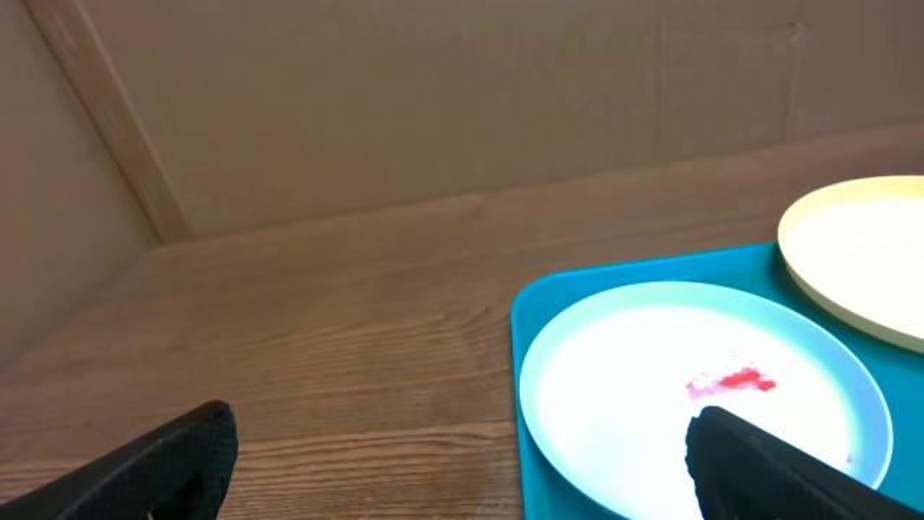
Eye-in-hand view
How far does the plate near (659, 348) sit from the gripper fingertips? [cm]
Answer:
25.6 cm
remaining end effector advance to the tray near (745, 267)? [cm]
Answer:
26.0 cm
To grab the tray near (745, 267), do I steer left or right?
Answer:
right
